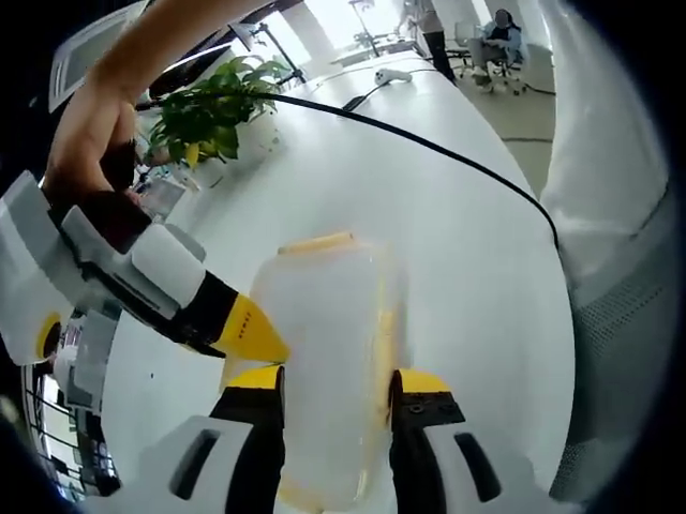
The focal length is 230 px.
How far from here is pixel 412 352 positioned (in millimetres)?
168

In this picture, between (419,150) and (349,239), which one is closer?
(349,239)

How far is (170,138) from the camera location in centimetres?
37.9

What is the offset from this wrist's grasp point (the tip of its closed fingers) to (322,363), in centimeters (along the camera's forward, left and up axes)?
(6.2, 1.4, -3.7)

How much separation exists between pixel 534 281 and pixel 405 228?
146mm

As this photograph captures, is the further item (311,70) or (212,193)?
(311,70)

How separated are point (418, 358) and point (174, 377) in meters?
0.385

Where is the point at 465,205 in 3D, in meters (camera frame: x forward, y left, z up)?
(0.217, -0.137, 0.065)

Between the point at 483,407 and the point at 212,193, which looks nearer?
the point at 483,407

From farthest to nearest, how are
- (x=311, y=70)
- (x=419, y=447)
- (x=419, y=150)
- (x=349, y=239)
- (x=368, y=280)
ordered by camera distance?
1. (x=311, y=70)
2. (x=419, y=150)
3. (x=349, y=239)
4. (x=368, y=280)
5. (x=419, y=447)

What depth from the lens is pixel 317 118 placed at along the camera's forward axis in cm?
58.7

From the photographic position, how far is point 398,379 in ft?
0.310

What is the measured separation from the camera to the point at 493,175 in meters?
0.217

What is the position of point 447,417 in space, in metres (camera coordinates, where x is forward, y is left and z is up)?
(0.061, -0.039, -0.055)

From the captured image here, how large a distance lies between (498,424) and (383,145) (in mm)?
406

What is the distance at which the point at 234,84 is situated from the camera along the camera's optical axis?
0.364m

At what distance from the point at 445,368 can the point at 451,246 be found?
11.4cm

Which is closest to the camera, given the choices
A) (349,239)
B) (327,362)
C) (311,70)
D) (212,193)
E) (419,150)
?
(327,362)

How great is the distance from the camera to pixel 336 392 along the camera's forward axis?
0.545ft

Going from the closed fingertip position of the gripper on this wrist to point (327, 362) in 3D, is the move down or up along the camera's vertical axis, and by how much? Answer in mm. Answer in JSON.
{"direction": "down", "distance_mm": 35}

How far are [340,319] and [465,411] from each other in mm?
137

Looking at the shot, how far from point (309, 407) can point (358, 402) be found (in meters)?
0.045

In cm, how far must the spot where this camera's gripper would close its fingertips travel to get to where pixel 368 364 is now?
6.1

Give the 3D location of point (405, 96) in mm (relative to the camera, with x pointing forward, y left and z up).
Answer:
(447, -166, 428)

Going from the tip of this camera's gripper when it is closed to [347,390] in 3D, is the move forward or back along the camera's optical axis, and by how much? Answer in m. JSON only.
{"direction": "forward", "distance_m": 0.039}

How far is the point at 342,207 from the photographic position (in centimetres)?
30.0

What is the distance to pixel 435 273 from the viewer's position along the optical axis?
0.195 m
